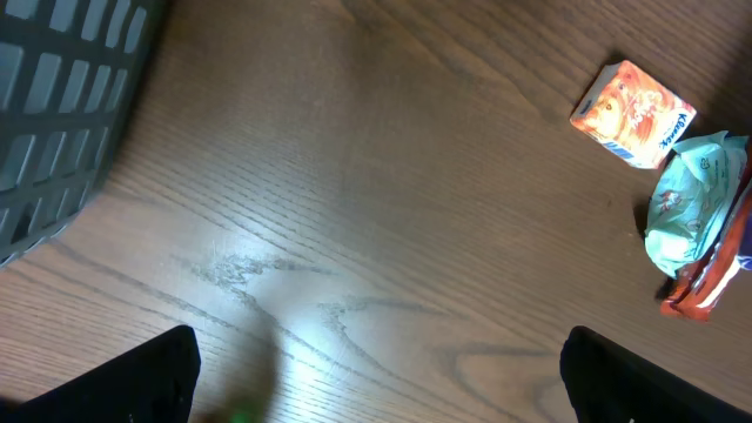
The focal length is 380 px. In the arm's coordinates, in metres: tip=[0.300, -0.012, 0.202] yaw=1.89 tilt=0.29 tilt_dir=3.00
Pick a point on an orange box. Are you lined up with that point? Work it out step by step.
Orange box: pixel (632, 115)
Where the gripper would land: (341, 202)
Offset right in the image ≈ 0.216 m
Offset up in the image ≈ 0.070 m
Image right, in the arm's axes = (cos(yaw), sin(yaw)) = (cos(1.89), sin(1.89)) = (-0.314, 0.949)
Image up, in the arm's axes = (-sin(yaw), cos(yaw)) = (-0.949, -0.314)
Move = offset right × image right + offset up × image up = 0.216 × (-0.314, 0.949) + 0.070 × (-0.949, -0.314) = (-0.134, 0.183) m
Goal = tip + move = (0.300, -0.012) + (-0.134, 0.183) = (0.166, 0.171) m
Length of the move = √((-0.134)² + 0.183²) = 0.227 m
Lined up (within 0.02 m)? 0.227 ≥ 0.02, so no
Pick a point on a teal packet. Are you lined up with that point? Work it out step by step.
Teal packet: pixel (698, 183)
Where the gripper would land: (341, 202)
Offset right in the image ≈ 0.283 m
Offset up in the image ≈ 0.018 m
Image right, in the arm's axes = (cos(yaw), sin(yaw)) = (cos(1.89), sin(1.89)) = (-0.314, 0.949)
Image up, in the arm's axes = (-sin(yaw), cos(yaw)) = (-0.949, -0.314)
Move = offset right × image right + offset up × image up = 0.283 × (-0.314, 0.949) + 0.018 × (-0.949, -0.314) = (-0.106, 0.263) m
Goal = tip + move = (0.300, -0.012) + (-0.106, 0.263) = (0.194, 0.251) m
Length of the move = √((-0.106)² + 0.263²) = 0.284 m
Lined up (within 0.02 m)? 0.284 ≥ 0.02, so no
